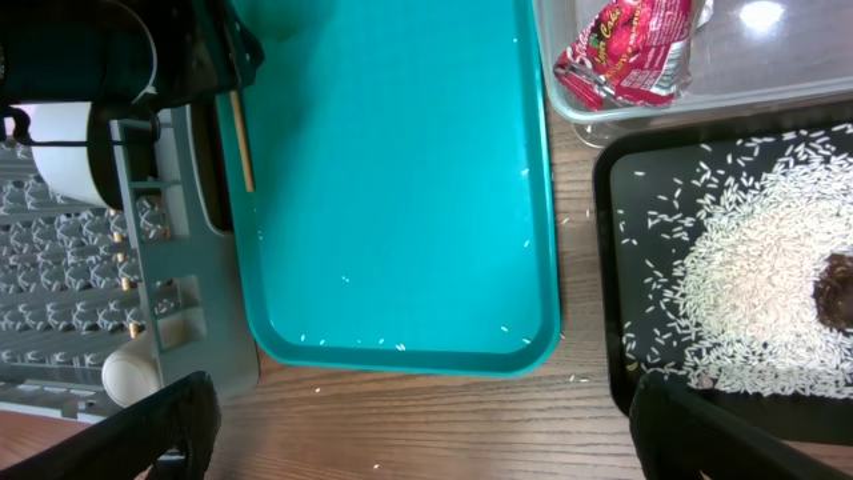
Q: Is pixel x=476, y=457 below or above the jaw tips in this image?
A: below
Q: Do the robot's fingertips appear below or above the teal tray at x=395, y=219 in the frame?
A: below
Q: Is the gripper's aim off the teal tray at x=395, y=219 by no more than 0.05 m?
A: nope
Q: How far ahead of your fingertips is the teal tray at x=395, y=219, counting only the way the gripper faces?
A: 27.1 cm
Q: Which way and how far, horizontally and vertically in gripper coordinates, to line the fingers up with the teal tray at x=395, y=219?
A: left 2.5 cm; down 6.7 cm
